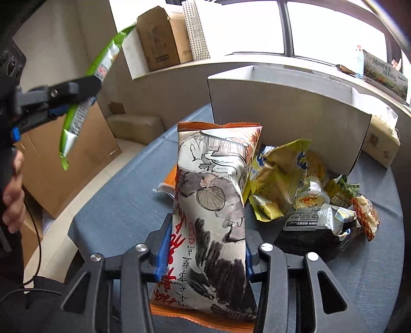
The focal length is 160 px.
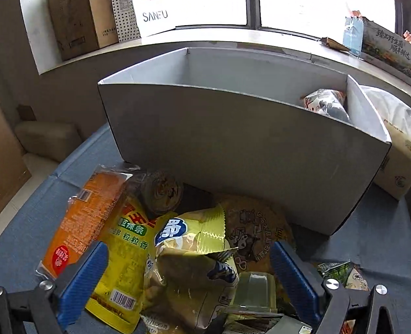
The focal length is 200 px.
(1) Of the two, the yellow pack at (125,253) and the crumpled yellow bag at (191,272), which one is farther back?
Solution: the yellow pack
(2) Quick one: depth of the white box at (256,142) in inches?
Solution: 6.1 in
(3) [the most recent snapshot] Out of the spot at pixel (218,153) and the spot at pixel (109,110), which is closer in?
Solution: the spot at pixel (218,153)
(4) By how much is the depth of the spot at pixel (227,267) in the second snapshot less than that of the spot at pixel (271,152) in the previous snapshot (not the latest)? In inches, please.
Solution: 2.0 in
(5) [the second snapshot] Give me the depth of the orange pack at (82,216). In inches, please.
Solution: 6.4 in
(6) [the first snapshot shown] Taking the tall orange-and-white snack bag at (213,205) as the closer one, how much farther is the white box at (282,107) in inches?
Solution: 4.4 in
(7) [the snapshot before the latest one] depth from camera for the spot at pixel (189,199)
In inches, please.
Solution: 3.7 in
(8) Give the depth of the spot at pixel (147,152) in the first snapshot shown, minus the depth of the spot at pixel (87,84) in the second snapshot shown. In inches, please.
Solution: -7.3 in
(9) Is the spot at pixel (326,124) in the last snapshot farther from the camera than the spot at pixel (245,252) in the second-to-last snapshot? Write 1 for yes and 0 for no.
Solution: 1
